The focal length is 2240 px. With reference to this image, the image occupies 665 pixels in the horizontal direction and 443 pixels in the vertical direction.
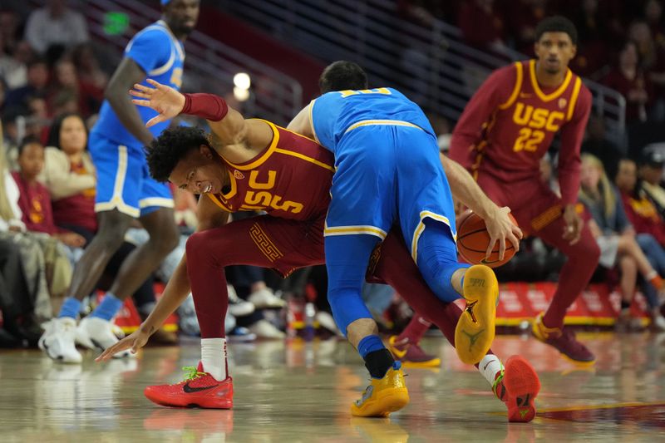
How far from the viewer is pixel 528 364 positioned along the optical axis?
8.39 m

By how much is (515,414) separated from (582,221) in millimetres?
5312

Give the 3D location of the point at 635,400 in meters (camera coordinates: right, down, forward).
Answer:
(1.38, 0.81, 10.16)

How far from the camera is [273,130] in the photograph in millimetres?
9180

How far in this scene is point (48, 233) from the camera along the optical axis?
17625 mm

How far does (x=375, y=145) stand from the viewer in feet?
29.6

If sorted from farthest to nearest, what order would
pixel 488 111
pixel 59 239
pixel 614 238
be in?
pixel 614 238, pixel 59 239, pixel 488 111

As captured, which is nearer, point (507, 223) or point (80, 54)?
point (507, 223)

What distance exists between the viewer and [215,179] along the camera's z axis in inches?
355

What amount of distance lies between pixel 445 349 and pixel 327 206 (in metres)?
7.40

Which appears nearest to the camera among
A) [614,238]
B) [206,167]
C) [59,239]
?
[206,167]

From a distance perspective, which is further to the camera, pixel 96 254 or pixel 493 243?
pixel 96 254

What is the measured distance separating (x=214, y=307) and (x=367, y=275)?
2.20ft

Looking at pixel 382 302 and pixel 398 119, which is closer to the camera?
pixel 398 119

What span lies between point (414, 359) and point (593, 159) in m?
9.24

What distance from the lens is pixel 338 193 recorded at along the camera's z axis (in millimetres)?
9062

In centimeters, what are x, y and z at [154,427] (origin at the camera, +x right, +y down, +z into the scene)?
(-65, 75, 812)

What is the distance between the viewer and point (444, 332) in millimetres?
8953

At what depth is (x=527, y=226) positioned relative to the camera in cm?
1379

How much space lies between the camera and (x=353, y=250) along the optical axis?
29.4 feet

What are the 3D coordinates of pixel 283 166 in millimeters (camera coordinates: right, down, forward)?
(-199, -224, 9133)

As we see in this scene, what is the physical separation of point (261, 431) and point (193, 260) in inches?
69.0

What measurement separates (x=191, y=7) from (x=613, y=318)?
9576 mm
